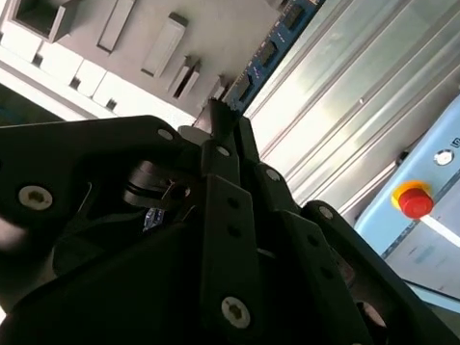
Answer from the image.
1. What does the red button measure across, in inches? Leave out the unit.
1.1
2. Estimate how far from the lens the red button is. (Unit: inches) Leave out the unit.
14.2
